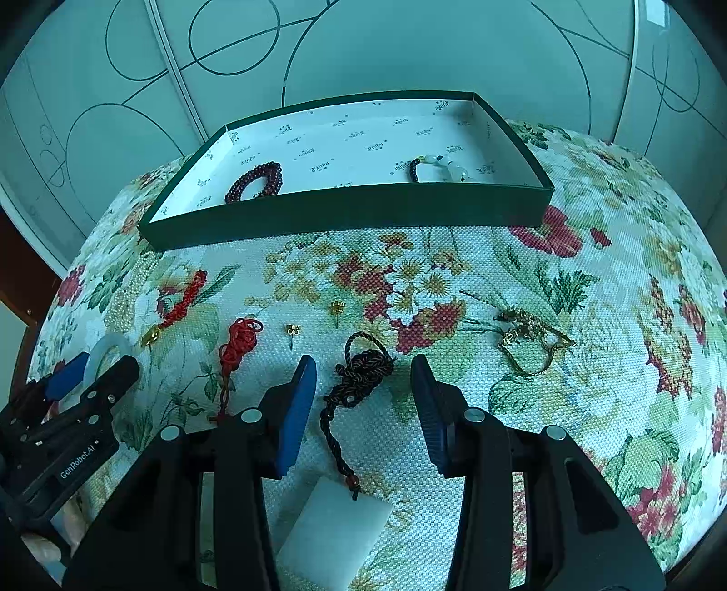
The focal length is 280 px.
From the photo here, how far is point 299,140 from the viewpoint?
0.29 meters

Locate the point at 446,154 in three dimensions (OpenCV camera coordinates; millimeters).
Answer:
(76, -128, 229)

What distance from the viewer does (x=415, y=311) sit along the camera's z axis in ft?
0.48

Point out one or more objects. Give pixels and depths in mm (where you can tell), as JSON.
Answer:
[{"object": "red knotted cord", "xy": [239, 341]}, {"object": "dark red bead bracelet", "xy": [255, 182]}, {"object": "gold chain", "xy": [532, 337]}, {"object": "green box", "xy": [346, 212], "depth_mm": 172}, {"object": "black knotted cord", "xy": [368, 366]}]

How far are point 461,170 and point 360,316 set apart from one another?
14.1 centimetres

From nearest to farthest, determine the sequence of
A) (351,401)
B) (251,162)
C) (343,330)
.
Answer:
(351,401) → (343,330) → (251,162)

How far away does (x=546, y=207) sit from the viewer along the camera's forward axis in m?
0.15

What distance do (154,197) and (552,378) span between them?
0.47m

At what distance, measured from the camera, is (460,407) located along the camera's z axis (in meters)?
0.08

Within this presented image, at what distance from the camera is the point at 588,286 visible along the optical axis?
0.14 meters

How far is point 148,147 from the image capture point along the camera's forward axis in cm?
37.5

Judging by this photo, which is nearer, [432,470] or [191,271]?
[432,470]

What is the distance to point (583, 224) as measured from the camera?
6.53 inches

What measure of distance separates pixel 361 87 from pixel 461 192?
28.5cm

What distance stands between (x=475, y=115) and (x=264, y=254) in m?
0.28

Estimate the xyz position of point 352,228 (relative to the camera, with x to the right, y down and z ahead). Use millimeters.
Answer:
(-8, -44, 186)

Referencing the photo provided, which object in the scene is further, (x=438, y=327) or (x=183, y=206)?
(x=183, y=206)

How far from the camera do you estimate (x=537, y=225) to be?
16.6cm
